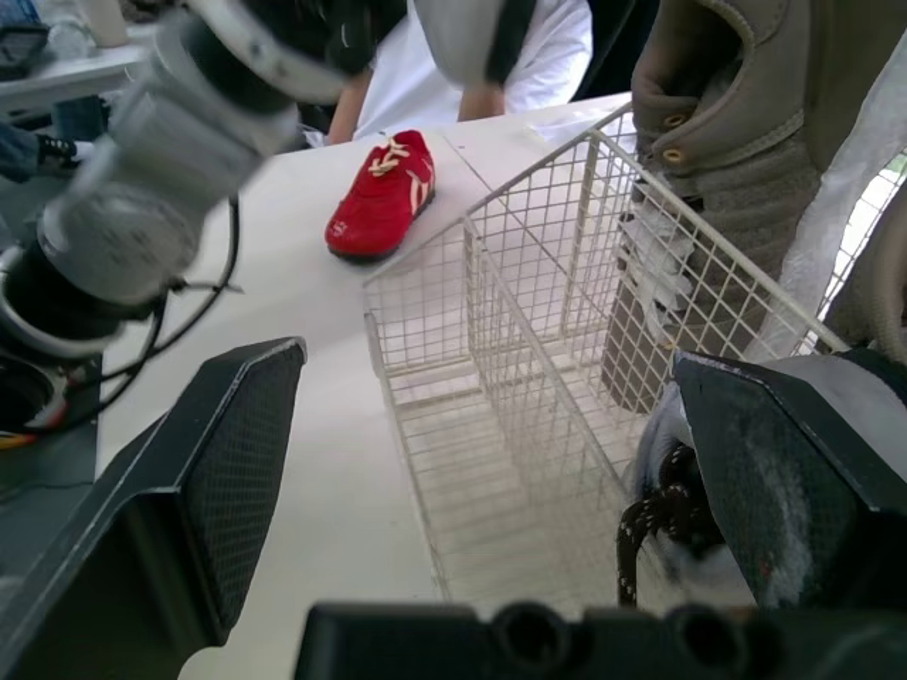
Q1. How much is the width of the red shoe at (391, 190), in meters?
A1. 0.068 m.

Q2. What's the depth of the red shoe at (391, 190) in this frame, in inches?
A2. 20.9 in.

